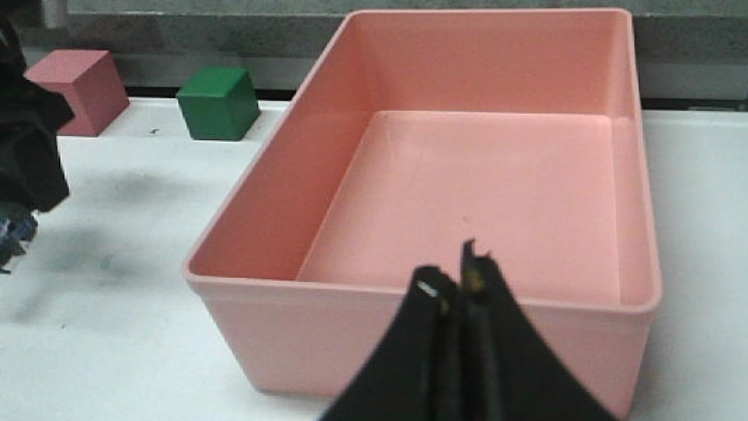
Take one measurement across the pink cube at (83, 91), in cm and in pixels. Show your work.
Real size ~ 8.7 cm
Edge pixels: (60, 50), (104, 126)
Size in pixels = sqrt((104 - 60)**2 + (126 - 50)**2) = 88 px
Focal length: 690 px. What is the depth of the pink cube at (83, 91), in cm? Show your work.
Distance = focal length * real size / size in pixels = 690 * 8.7 / 88 = 68.2 cm
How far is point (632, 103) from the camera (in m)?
0.461
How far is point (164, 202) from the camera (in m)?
0.569
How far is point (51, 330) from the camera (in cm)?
46.6
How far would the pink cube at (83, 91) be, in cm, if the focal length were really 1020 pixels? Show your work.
Distance = focal length * real size / size in pixels = 1020 * 8.7 / 88 = 100.8 cm
